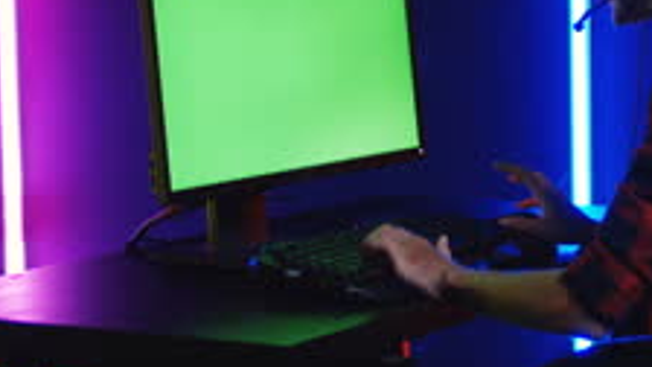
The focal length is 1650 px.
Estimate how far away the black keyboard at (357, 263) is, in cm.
223.2
